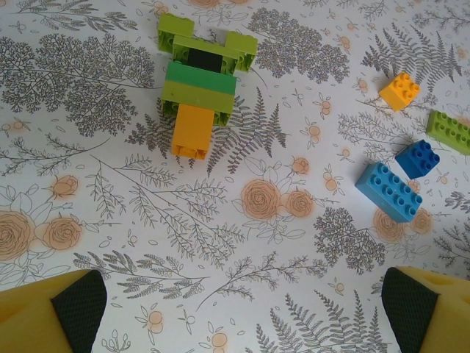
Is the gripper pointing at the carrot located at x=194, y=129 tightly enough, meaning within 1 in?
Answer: No
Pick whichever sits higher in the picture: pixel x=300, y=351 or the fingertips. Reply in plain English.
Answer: In the picture, the fingertips appear higher than pixel x=300, y=351.
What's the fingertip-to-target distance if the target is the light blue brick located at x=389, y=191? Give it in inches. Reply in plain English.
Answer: Estimated at 10.0 in.
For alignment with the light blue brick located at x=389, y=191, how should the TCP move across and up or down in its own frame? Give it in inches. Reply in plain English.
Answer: Shift 6.1 in right and 2.7 in down.
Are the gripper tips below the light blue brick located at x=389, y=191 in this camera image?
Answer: Yes.
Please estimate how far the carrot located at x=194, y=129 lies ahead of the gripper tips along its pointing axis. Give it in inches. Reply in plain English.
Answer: About 6.8 in, forward only.
